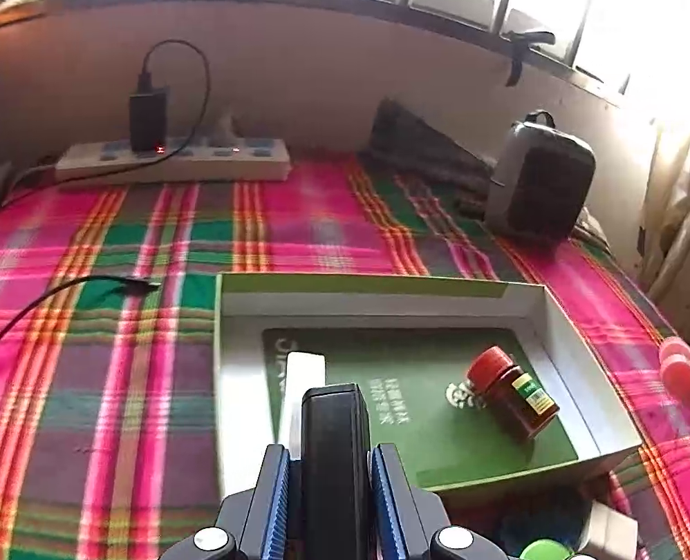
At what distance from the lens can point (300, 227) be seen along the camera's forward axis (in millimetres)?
370

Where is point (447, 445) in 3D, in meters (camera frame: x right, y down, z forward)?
(0.058, 0.090, 0.217)

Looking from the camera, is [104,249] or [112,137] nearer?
[104,249]

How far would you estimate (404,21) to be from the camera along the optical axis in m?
0.47

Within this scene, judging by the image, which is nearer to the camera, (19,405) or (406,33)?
(19,405)

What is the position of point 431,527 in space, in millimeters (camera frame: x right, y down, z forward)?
(19, 51, 76)

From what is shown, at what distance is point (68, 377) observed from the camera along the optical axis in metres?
0.20

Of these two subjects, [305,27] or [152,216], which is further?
[305,27]

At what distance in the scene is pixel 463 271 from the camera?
1.234ft

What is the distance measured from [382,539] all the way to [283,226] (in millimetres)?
308

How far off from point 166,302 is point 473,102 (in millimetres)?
485

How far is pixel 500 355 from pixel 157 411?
19.7cm

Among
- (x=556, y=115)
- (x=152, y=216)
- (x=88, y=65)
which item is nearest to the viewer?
(x=152, y=216)

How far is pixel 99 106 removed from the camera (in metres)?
0.44

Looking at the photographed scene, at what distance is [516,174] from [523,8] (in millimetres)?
308

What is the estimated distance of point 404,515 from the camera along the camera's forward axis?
8.0 centimetres

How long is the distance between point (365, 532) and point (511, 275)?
1.133 ft

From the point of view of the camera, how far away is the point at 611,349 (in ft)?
1.09

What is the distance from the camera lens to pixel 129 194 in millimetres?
385

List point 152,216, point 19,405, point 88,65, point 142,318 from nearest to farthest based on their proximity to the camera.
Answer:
1. point 19,405
2. point 142,318
3. point 152,216
4. point 88,65

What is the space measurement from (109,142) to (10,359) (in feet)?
1.03

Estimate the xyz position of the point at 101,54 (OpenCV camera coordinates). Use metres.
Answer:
(-0.287, -0.290, 0.407)

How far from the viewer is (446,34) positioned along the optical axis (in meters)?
0.49
